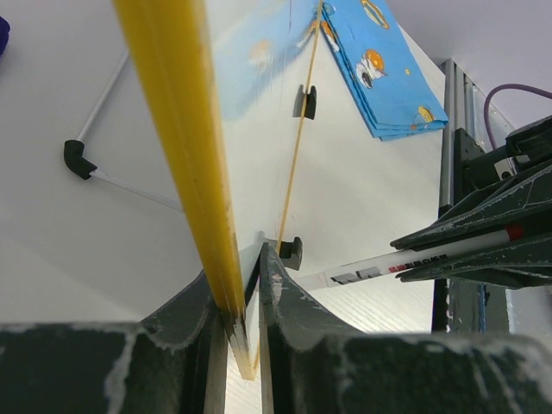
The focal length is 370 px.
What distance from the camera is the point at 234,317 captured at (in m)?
0.10

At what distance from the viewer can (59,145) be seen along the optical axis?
21.7cm

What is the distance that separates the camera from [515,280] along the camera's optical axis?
0.21 meters

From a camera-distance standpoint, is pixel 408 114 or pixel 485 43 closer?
pixel 408 114

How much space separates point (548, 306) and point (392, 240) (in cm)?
33.8

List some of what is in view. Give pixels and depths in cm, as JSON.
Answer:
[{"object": "marker", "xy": [410, 261], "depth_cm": 19.2}]

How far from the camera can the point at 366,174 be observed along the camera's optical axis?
406mm

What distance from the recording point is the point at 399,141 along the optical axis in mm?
480

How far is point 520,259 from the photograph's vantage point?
0.17 meters

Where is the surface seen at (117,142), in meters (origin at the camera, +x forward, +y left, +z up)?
(0.241, 0.106, 0.043)

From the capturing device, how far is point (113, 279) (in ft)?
0.68

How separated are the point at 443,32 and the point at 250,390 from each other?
0.71 metres

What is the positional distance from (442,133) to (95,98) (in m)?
0.49

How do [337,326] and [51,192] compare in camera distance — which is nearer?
[337,326]

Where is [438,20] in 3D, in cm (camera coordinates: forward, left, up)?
(68.5, -28.8, 33.3)

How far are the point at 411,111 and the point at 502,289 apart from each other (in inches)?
9.96

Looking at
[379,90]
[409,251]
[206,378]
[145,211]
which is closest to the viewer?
[206,378]

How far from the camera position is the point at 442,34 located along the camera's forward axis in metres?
0.70
